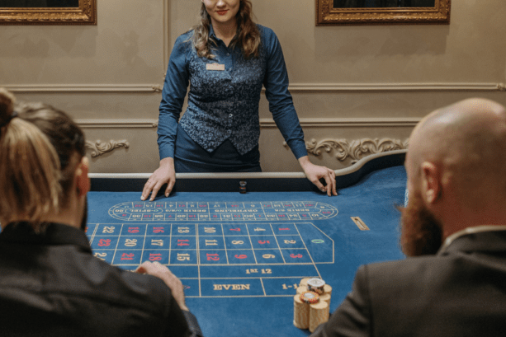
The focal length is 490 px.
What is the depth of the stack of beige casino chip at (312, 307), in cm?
125.9
